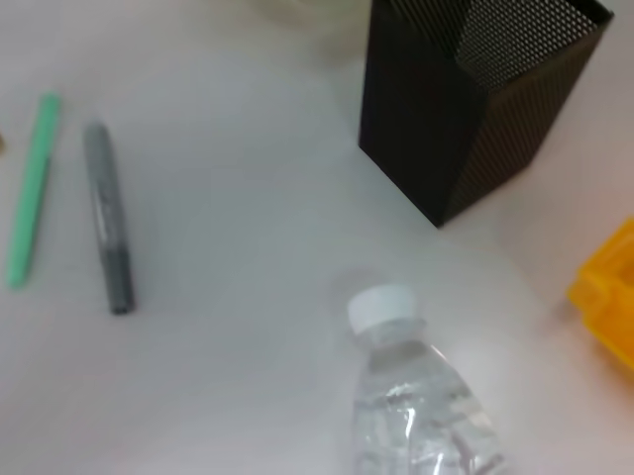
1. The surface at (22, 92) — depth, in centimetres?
36.7
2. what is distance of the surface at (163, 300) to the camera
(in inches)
12.0
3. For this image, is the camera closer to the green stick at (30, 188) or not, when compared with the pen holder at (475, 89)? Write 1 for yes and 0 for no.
0
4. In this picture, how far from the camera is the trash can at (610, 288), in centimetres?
24.1
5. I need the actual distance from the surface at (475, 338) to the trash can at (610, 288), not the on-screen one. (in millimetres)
74
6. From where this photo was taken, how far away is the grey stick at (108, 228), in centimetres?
31.2
